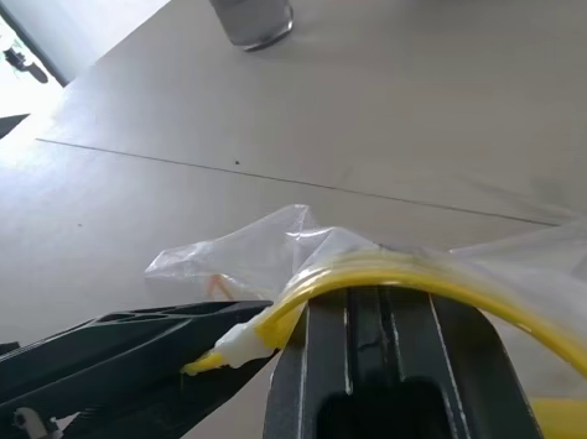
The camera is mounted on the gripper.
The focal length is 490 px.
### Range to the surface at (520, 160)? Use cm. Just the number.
25.9

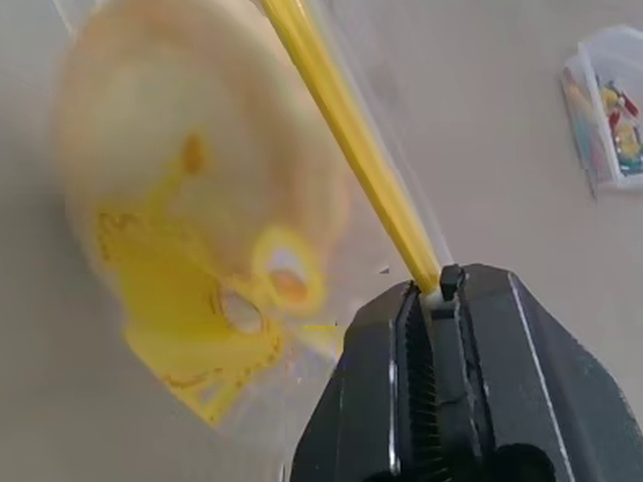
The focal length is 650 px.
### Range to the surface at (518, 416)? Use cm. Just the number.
6.2

